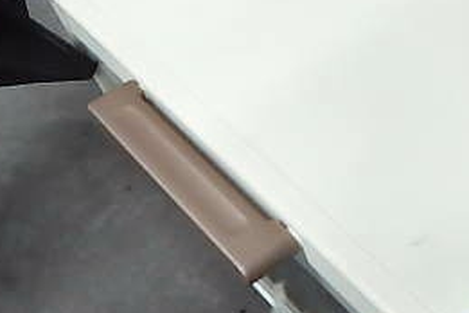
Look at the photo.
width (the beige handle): 2 cm
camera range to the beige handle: 33 cm
